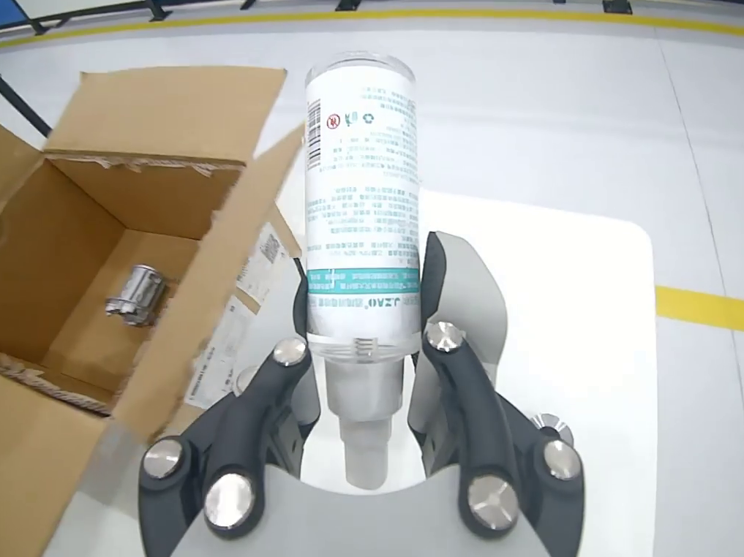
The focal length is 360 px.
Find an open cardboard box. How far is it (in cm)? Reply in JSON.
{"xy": [162, 115], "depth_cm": 37.0}
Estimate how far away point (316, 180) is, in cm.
11.5
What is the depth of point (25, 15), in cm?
250.1
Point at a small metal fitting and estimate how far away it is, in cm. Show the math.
Location: (135, 294)
Edges: (124, 322), (151, 267)
Apparent size = √((151 - 124)² + (322 - 267)²) = 61 px
Actual size ≈ 6.9 cm
Depth = focal length × actual size / apparent size = 360 × 6.9 / 61 = 40.7 cm
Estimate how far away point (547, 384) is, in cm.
34.4
